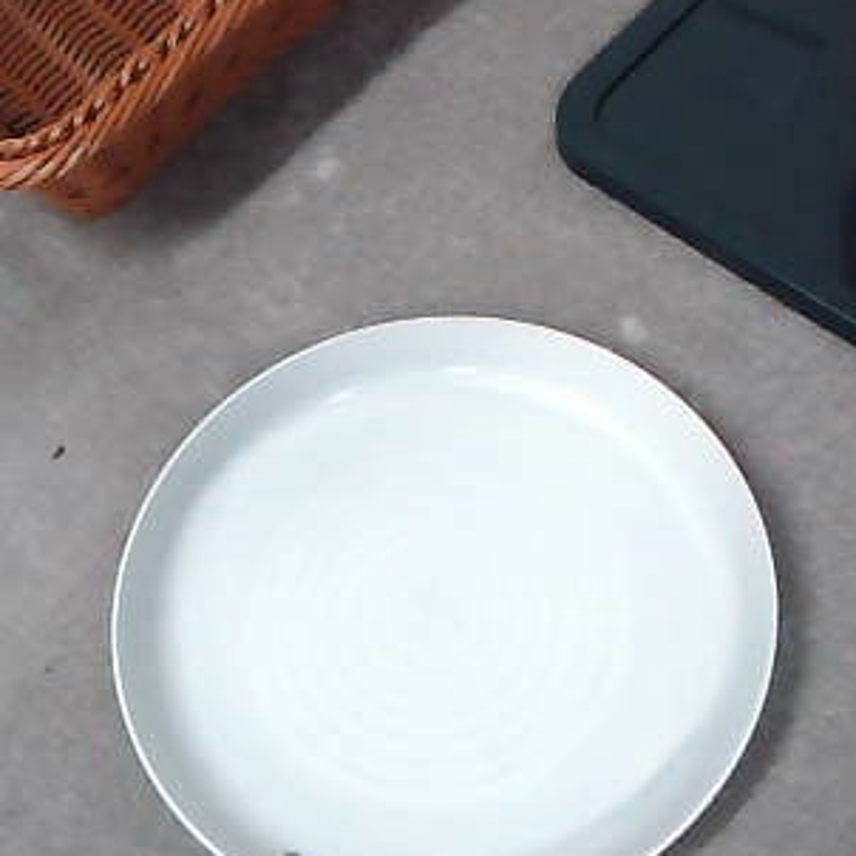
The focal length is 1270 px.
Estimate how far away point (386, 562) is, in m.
0.383
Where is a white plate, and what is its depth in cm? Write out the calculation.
Location: (446, 619)
Endpoints: (111, 623), (778, 623)
Size in the image = 778 - 111 = 667 px
Physical size ~ 18.6 cm
Distance = focal length * physical size / size in the image = 1270 * 18.6 / 667 = 35.4 cm
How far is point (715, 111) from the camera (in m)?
0.414
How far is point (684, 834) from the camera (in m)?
0.338
